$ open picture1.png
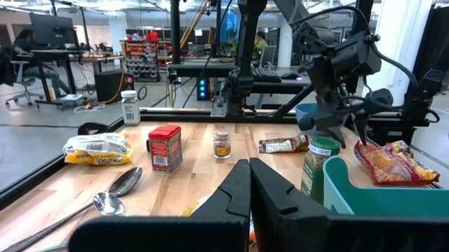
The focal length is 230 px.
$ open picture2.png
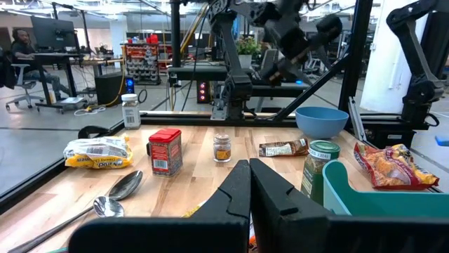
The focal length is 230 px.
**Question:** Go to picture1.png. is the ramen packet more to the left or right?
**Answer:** Left

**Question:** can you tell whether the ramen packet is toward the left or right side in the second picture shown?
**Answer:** Left

